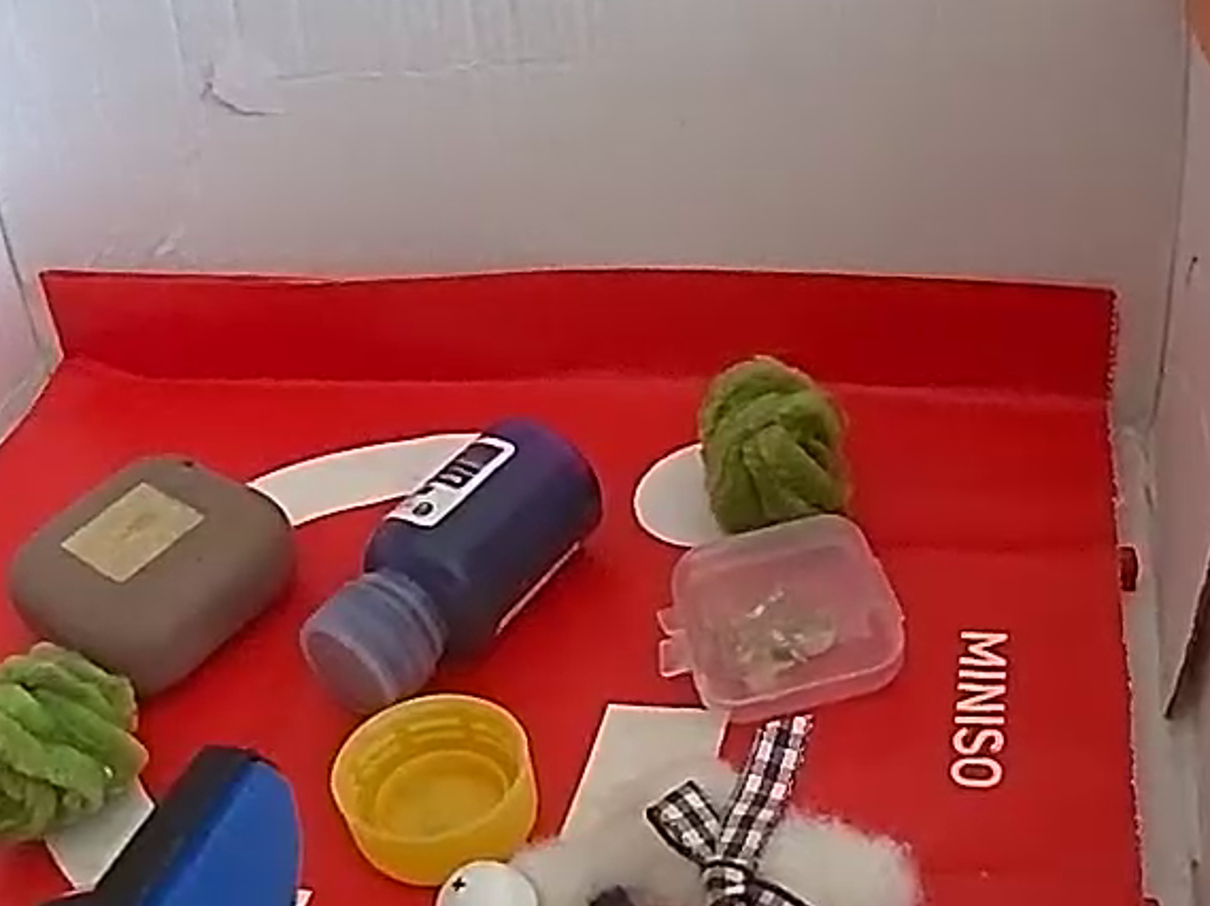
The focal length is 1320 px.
On screen, must the cardboard box @ (x=1028, y=88) move down or up to reach the yellow cap @ (x=439, y=790)?
(A) down
(B) up
(A) down
Vertically in the image, from the yellow cap @ (x=439, y=790) to the purple bottle: up or down?
(A) down
(B) up
(B) up
Which horizontal direction does the purple bottle take toward the cardboard box @ (x=1028, y=88) in this image, right or left?
(A) left
(B) right
(B) right
Is the purple bottle too wide to grasp if the fingers open to 4 cm?
(A) Yes
(B) No
(B) No
